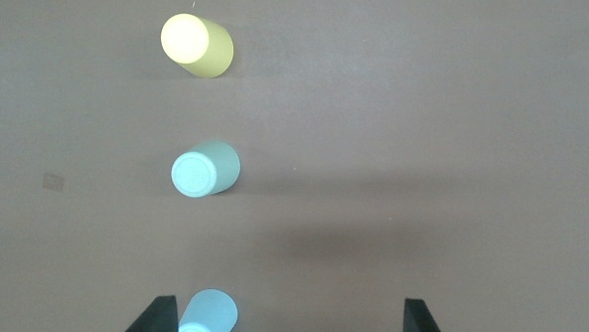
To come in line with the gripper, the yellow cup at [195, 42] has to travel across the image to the right.
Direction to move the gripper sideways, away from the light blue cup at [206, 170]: right.
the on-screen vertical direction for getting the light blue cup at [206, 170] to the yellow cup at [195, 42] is up
